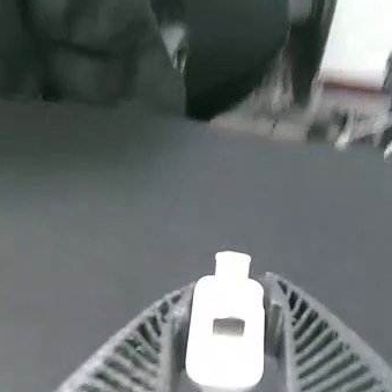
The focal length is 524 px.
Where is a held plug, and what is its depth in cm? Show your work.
Position in the image: (221, 339)
Edge pixels: (188, 332), (264, 337)
Span in the image = √((264 - 188)² + (337 - 332)²) = 76 px
Actual span ≈ 1.7 cm
Distance = focal length · actual span / span in the image = 524 · 1.7 / 76 = 11.7 cm
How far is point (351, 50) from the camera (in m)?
1.645
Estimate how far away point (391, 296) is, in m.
0.327
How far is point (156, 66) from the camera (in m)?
0.450
